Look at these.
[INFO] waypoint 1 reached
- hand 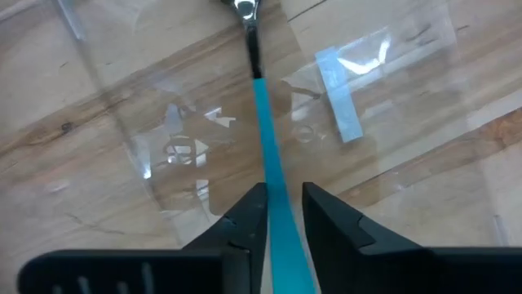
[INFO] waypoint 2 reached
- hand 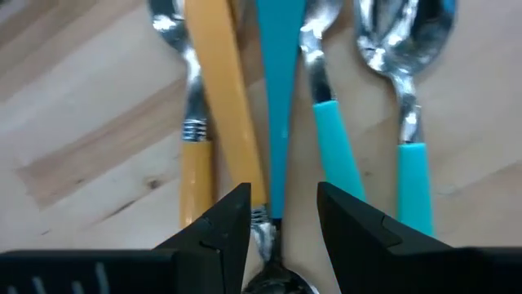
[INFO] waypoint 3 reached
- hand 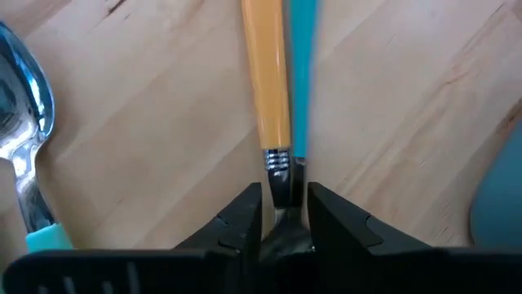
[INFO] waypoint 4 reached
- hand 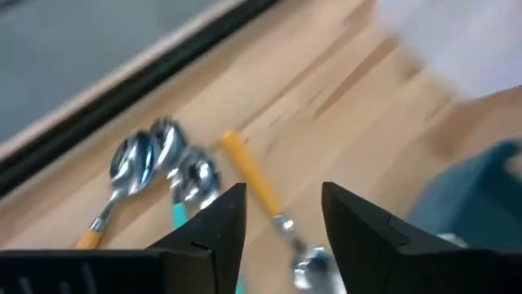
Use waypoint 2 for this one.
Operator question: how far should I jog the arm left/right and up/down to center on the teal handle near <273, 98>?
Move the gripper 0.006 m left and 0.038 m up.
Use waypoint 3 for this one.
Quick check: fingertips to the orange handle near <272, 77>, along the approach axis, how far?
Around 0.011 m forward.
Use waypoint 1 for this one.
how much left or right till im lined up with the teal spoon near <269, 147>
Estimate: 0.007 m left.
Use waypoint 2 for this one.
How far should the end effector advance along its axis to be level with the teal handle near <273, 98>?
Close to 0.014 m.
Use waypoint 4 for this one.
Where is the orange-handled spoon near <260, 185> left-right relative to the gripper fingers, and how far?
0.013 m left, approximately.
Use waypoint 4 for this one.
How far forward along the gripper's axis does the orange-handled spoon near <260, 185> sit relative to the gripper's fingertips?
Approx. 0.137 m.
